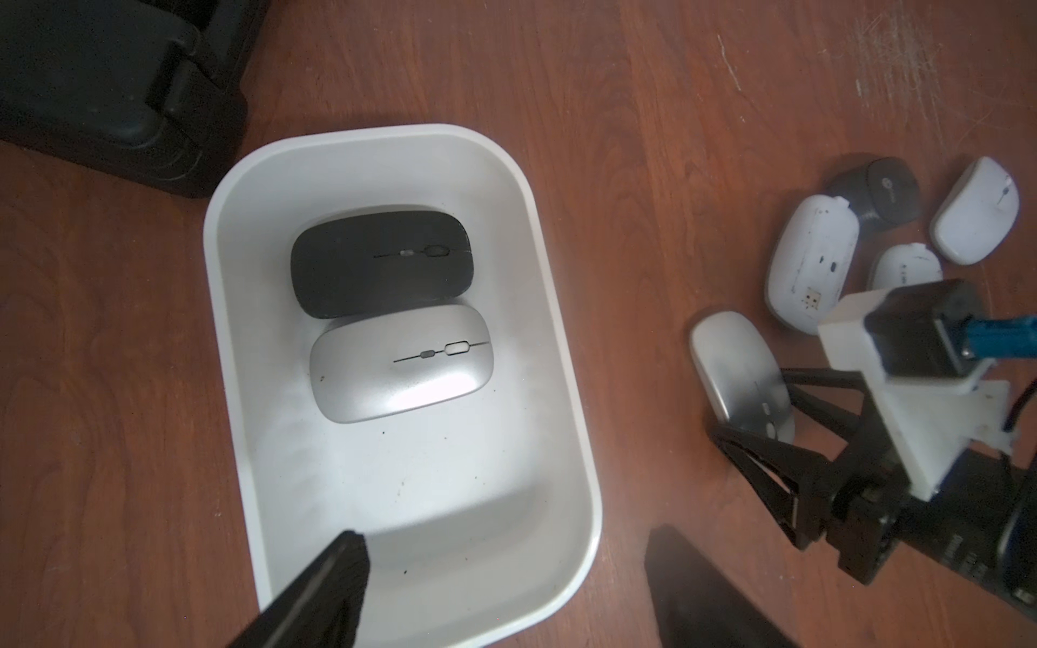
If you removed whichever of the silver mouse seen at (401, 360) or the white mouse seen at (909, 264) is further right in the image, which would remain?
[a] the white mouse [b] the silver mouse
b

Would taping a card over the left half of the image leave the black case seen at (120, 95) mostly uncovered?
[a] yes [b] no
b

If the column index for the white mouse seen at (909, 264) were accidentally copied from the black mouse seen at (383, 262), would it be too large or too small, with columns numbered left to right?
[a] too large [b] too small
b

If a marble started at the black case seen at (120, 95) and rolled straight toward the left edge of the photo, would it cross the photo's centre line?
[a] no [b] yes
a

